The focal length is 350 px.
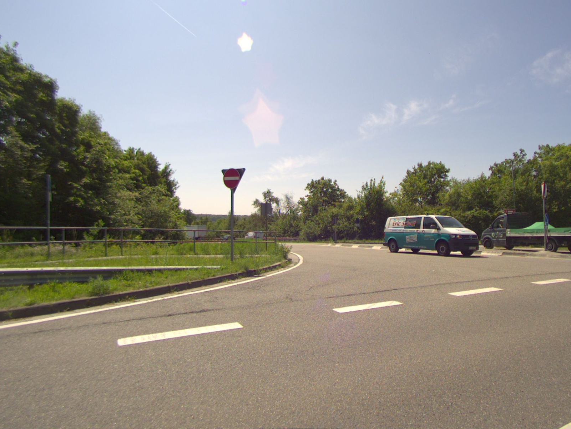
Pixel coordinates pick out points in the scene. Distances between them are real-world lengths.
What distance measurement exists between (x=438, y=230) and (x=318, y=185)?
40695mm

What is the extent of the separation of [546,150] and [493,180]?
1035 cm

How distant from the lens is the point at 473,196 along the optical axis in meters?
38.2

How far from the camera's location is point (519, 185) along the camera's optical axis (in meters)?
35.1

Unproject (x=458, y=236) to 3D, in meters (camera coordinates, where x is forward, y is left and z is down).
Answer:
(15.72, -8.00, 0.98)

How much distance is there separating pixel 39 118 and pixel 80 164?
3323 millimetres

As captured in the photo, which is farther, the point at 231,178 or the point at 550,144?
the point at 550,144

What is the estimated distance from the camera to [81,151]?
24628mm

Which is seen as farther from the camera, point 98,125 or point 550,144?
point 550,144

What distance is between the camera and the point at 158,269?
8.35 m

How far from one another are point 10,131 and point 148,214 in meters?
14.0

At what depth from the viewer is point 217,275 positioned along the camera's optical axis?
27.9 ft

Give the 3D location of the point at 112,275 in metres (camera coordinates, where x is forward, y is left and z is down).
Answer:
(7.60, 3.60, 1.24)

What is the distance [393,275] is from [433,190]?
131 ft

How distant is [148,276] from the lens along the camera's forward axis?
771cm

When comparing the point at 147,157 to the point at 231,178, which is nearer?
the point at 231,178

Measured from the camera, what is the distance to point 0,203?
20.0 meters

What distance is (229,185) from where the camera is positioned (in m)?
10.9

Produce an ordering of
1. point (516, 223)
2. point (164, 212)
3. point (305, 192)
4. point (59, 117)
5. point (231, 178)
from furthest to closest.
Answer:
point (305, 192) → point (164, 212) → point (59, 117) → point (516, 223) → point (231, 178)

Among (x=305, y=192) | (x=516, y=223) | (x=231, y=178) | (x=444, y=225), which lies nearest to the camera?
(x=231, y=178)

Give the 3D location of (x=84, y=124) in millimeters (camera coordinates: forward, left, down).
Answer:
(29895, 16377, -7082)

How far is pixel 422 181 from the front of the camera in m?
45.3

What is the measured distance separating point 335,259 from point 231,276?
5265 mm
